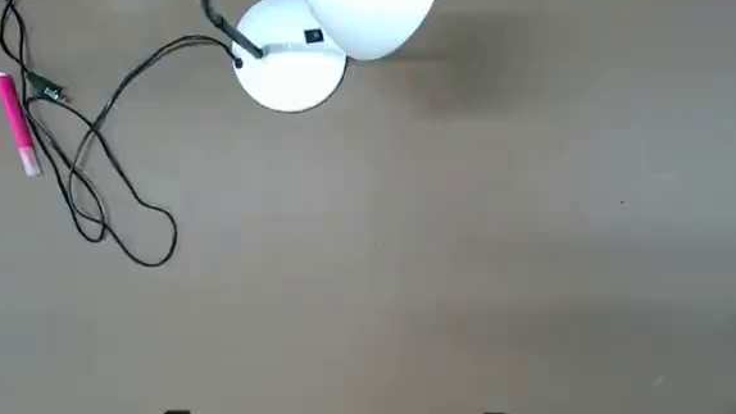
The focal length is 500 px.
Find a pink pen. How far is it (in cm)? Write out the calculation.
Position in the image: (3, 82)
Endpoints: (0, 72), (35, 176)
Span in pixels = √((35 - 0)² + (176 - 72)²) = 110 px
True span ≈ 13.3 cm
Depth = focal length · true span / span in pixels = 500 · 13.3 / 110 = 60.5 cm
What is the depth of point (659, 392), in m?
0.610
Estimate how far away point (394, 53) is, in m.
0.595
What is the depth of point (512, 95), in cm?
58.9
